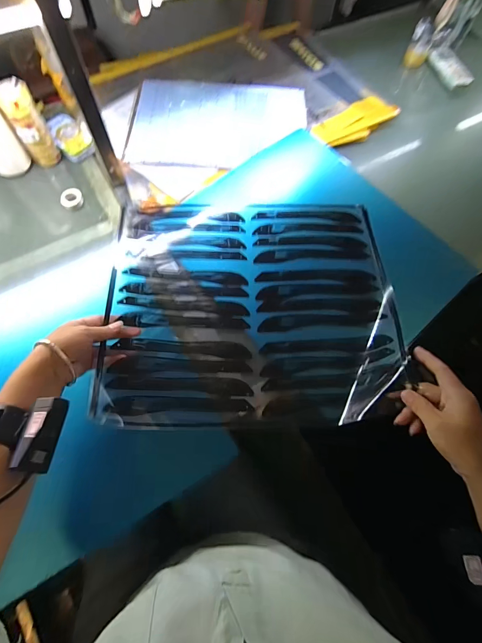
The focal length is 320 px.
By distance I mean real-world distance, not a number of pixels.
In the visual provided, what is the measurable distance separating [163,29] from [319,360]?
5.255ft

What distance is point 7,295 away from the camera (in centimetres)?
53.8

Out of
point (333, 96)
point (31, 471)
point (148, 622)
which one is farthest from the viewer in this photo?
point (333, 96)

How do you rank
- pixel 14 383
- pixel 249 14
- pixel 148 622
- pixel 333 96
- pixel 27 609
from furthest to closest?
1. pixel 249 14
2. pixel 333 96
3. pixel 27 609
4. pixel 14 383
5. pixel 148 622

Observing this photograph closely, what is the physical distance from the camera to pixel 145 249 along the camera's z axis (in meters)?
0.555

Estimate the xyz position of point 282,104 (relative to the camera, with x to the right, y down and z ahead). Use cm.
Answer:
(9.4, -48.5, 70.8)

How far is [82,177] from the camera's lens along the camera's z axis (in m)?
0.627

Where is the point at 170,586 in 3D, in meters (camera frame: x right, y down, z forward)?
(-0.056, 0.212, 0.253)

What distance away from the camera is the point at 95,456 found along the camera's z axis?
461 millimetres

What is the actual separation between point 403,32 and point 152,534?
1.197 m

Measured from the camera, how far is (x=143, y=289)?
20.38 inches

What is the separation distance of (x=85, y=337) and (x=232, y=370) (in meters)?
0.213

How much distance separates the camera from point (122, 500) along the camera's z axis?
46.7 cm

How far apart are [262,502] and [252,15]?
1769mm

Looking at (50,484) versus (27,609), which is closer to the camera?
(50,484)

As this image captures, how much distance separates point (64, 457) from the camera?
44.3cm

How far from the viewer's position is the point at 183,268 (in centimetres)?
55.7

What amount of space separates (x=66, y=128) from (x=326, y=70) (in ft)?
2.011

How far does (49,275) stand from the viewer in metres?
0.554

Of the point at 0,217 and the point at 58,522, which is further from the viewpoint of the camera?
the point at 0,217

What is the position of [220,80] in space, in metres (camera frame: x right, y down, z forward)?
(-0.048, -0.558, 0.734)

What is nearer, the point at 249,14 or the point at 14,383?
the point at 14,383

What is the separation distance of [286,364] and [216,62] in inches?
29.46
